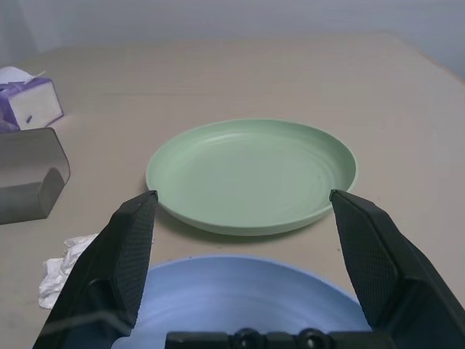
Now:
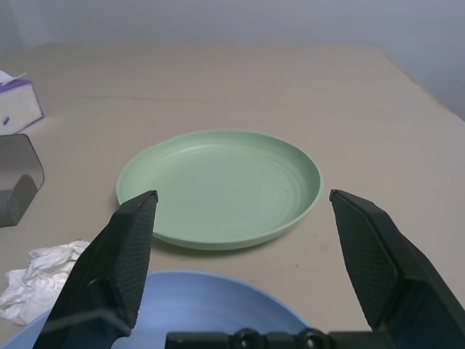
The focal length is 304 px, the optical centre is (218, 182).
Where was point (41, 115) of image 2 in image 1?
[61, 113]
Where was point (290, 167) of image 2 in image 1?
[320, 153]
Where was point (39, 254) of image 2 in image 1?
[75, 243]
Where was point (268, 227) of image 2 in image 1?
[304, 212]
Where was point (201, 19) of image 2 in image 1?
[212, 16]
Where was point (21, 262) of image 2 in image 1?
[59, 251]
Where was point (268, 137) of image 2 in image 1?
[295, 124]
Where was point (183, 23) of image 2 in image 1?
[194, 20]
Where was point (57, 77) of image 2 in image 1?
[73, 77]
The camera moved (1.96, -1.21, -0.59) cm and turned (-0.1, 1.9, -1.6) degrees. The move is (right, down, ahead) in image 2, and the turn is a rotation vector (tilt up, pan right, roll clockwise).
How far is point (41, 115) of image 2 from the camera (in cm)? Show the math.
In image 1: (61, 113)
Lens distortion: small
Without the rotation = (61, 113) rotated by (0.1, -1.9, 1.6) degrees = (50, 107)
Shift in x = 50 − 41 = 9 px, too small to triangulate
Depth by eye ≈ 50.0 cm
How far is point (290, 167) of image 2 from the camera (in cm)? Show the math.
In image 1: (320, 153)
Lens distortion: small
Without the rotation = (320, 153) rotated by (0.1, -1.9, 1.6) degrees = (310, 155)
Shift in x = 310 − 290 = 20 px
Pixels from centre = 310 − 218 = 92 px
Depth = (focal length × move right − pixels from centre × move ahead) ÷ shift = (304 × 1.96 − 92 × (-0.59)) ÷ 20 = (595.84 − (-54.28)) ÷ 20 = 650.12 ÷ 20 = 32.5 cm
